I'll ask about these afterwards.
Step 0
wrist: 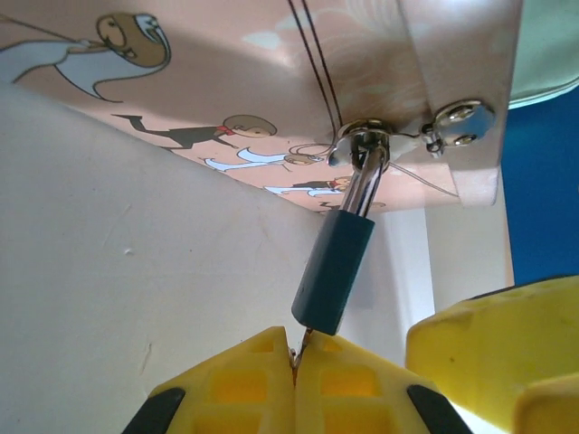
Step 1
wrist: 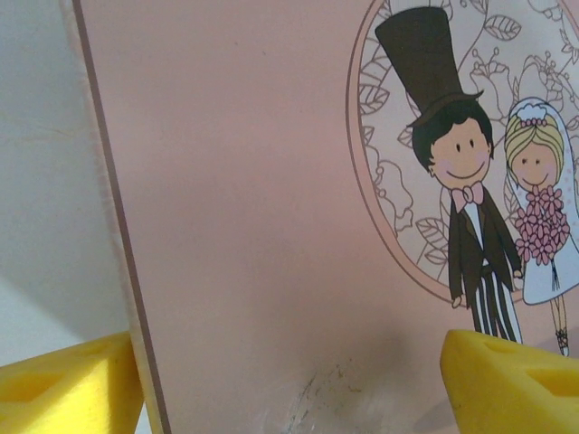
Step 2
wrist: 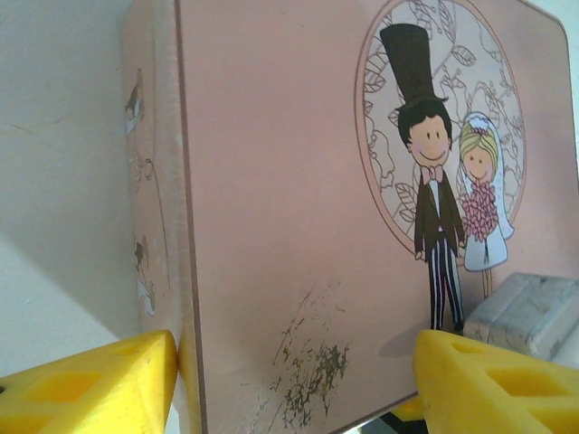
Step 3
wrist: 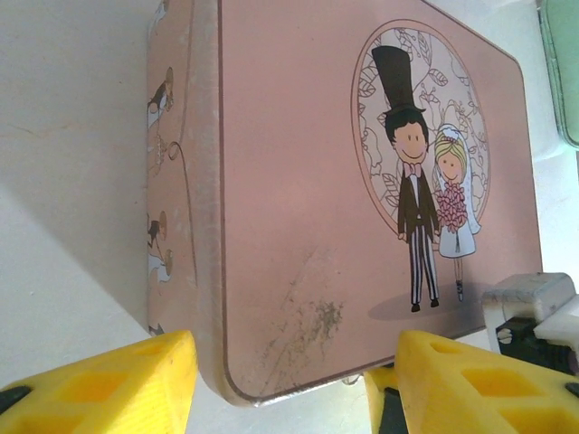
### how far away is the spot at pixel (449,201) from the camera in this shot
0.170 m

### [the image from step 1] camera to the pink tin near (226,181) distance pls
0.081 m

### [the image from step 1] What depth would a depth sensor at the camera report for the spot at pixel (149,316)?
0.074 m

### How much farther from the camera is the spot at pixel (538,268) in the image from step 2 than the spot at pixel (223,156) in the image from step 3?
0.066 m

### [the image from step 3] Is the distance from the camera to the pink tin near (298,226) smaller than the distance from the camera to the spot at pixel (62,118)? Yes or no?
yes

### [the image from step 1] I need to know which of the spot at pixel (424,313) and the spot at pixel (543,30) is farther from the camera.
the spot at pixel (543,30)

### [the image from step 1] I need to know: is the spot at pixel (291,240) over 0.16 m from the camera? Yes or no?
no

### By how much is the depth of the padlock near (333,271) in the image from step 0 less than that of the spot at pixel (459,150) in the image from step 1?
0.030 m

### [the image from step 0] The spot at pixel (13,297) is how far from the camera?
0.065 m

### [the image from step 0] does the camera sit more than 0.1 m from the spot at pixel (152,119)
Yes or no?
no

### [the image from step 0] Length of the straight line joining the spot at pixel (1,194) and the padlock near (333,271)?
0.067 m

